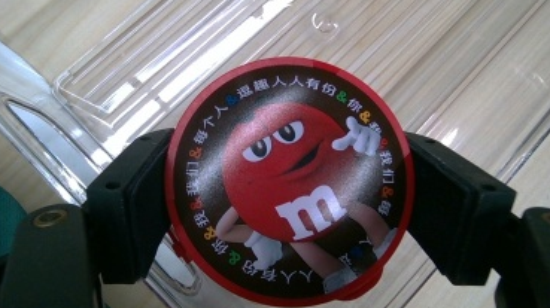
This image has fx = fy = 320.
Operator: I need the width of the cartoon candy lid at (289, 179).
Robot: I'd say 6.1 centimetres.
